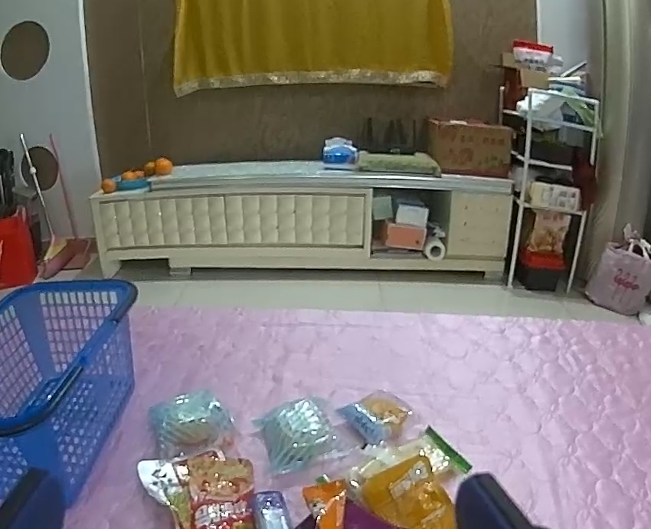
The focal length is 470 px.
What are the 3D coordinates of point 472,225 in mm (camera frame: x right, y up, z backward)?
(596, 172, -1842)

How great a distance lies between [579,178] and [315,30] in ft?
3.98

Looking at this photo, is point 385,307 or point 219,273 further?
point 219,273

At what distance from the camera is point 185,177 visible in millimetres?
1797

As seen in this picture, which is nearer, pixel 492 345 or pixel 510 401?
pixel 510 401

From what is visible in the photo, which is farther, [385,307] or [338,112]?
[338,112]

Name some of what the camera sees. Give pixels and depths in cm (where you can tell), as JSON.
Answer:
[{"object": "red pouch", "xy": [215, 508], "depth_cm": 34.4}, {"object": "yellow pouch", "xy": [413, 500], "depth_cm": 34.3}, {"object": "blue mesh basket", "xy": [27, 386]}, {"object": "pink table", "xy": [602, 431], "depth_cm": 46.6}]

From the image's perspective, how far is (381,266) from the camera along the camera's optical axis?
1.90m

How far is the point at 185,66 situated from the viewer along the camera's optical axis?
1832 millimetres

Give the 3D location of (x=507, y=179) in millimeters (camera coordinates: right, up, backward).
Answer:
(742, 363, -1793)

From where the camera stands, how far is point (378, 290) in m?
1.80

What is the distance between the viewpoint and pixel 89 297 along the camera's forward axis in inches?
19.78

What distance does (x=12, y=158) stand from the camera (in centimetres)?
190.2

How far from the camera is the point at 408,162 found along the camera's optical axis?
1781 mm

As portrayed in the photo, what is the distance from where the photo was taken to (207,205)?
70.59 inches

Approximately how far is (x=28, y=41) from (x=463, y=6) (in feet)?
6.64

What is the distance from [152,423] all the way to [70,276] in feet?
5.77

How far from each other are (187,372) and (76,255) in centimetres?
188.9
